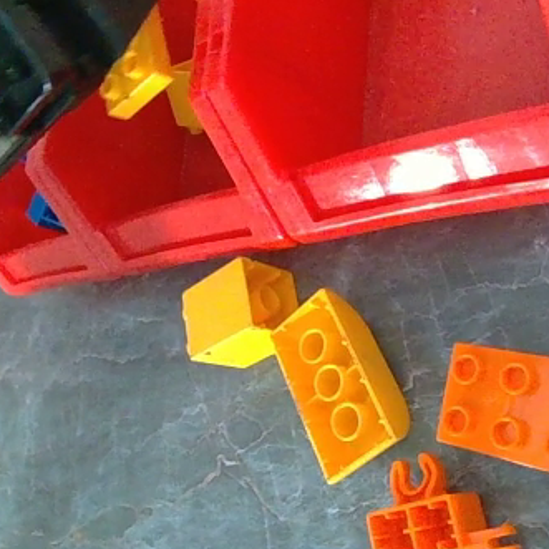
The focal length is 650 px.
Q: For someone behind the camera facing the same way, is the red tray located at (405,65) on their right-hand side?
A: yes
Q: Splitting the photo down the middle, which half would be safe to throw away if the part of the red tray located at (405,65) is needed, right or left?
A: left
